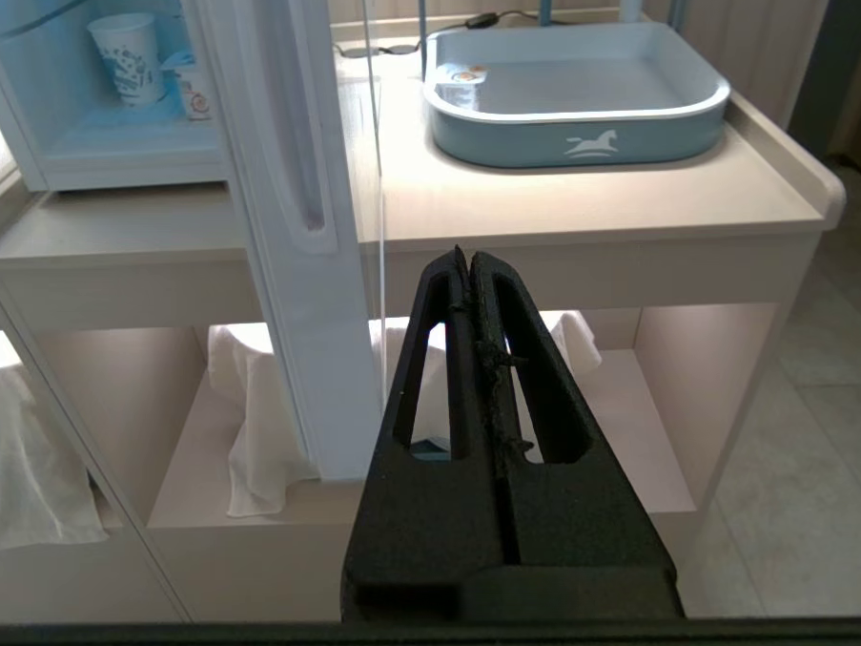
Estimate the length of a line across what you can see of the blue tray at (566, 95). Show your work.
Real size ≈ 33.7 cm
Edge pixels: (424, 101), (729, 89)
Size in pixels = √((729 - 424)² + (101 - 89)²) = 305 px
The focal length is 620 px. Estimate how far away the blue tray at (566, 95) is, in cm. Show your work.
Distance from the camera = focal length · real size / size in pixels = 620 · 33.7 / 305 = 68.5 cm
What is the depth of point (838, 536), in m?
1.28
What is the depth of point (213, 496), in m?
0.95
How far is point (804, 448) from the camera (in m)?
1.43
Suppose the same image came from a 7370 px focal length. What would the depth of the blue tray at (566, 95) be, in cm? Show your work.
Distance from the camera = focal length · real size / size in pixels = 7370 · 33.7 / 305 = 814.3 cm
